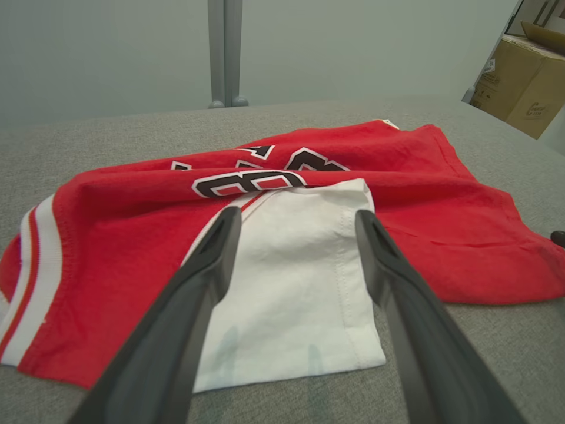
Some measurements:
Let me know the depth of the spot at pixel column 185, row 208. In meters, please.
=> 0.163 m
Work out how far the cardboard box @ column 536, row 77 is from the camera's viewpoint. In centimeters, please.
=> 82.8 cm
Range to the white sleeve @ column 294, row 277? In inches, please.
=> 6.6 in
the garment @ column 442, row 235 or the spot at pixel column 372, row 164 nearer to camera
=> The garment @ column 442, row 235
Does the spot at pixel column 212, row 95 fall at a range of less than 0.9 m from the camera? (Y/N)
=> Y
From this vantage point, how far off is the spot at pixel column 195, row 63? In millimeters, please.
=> 553 mm
